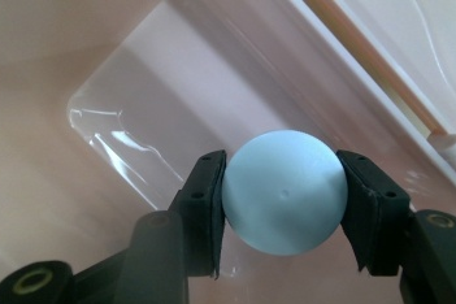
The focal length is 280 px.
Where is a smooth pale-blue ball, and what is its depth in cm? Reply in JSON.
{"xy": [285, 185], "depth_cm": 8.6}
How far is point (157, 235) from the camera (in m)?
0.06
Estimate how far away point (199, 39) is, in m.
0.21
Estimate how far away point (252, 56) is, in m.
0.21
